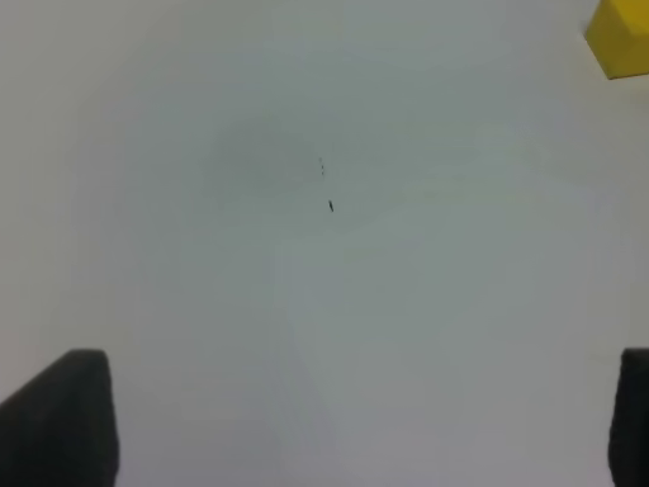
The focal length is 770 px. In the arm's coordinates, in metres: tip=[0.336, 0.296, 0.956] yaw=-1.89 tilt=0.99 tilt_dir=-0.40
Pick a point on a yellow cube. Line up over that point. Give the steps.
Yellow cube: at (638, 31)
Where the gripper would land: below the image
Error right in the image ~ 0.185 m
Error up in the image ~ 0.274 m
Image right, in the arm's axes = (cos(yaw), sin(yaw)) = (cos(-1.89), sin(-1.89)) = (-0.314, -0.949)
Image up, in the arm's axes = (-sin(yaw), cos(yaw)) = (0.949, -0.314)
Move = error right * image right + error up * image up = 0.185 * (-0.314, -0.949) + 0.274 * (0.949, -0.314) = (0.202, -0.262) m
Target = tip + move = (0.336, 0.296) + (0.202, -0.262) = (0.538, 0.034) m
Distance to move = sqrt(0.202**2 + (-0.262)**2) = 0.331 m
Lined up before the move (within 0.02 m)? 0.331 >= 0.02, so no
